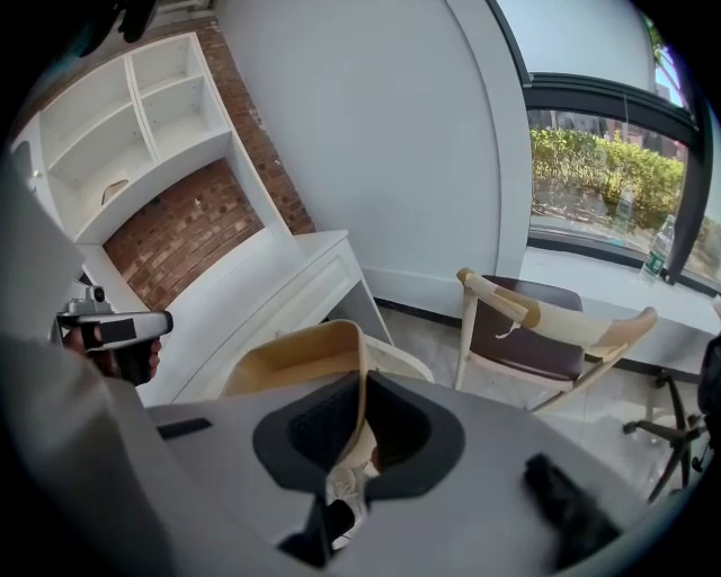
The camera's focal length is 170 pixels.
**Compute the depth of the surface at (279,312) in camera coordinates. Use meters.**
approx. 0.365 meters

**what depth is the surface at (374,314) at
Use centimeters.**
approx. 68.4 centimeters

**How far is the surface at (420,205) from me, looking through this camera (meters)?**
approx. 0.598 meters

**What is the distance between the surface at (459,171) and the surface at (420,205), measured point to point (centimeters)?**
approx. 19.0 centimeters

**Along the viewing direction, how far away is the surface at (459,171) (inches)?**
approx. 17.1 inches

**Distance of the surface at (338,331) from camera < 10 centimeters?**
nope

